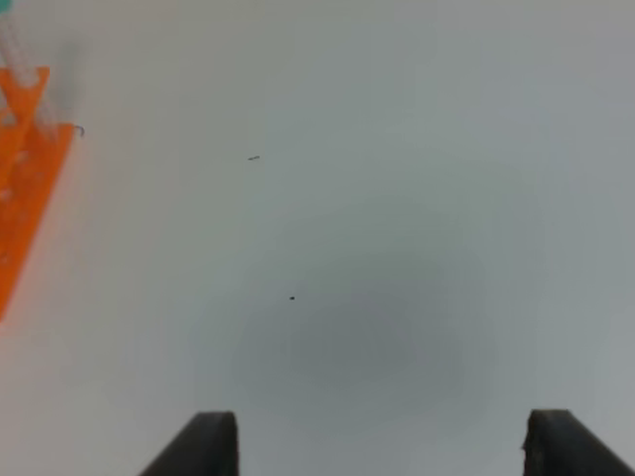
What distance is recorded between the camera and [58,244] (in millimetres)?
505

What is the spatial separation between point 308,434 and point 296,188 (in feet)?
0.582

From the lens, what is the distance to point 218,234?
0.500 metres

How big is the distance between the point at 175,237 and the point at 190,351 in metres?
0.088

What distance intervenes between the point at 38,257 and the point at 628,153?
0.371m

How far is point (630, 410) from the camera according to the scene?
1.288 feet

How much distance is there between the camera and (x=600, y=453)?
10.0cm

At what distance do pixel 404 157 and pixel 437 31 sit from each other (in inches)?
5.78

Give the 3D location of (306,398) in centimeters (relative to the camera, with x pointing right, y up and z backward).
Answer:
(-0.6, -8.1, -41.3)

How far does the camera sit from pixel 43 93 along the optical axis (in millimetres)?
531

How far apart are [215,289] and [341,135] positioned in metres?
0.150

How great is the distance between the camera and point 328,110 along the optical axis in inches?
22.60

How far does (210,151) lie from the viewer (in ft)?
1.815

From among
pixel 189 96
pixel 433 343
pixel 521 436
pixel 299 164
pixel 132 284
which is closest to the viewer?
pixel 521 436

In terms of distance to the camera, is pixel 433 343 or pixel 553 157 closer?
pixel 433 343

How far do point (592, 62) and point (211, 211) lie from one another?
0.295 m

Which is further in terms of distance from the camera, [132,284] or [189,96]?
[189,96]

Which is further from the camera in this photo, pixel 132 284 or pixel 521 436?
pixel 132 284

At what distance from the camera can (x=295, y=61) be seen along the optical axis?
0.617 metres

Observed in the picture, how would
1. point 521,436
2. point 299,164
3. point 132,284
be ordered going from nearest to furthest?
point 521,436
point 132,284
point 299,164

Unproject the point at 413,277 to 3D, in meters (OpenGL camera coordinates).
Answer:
(0.055, -0.023, -0.463)

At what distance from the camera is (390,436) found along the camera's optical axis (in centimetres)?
39.4

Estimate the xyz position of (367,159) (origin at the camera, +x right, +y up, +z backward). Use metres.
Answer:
(0.033, 0.052, -0.536)
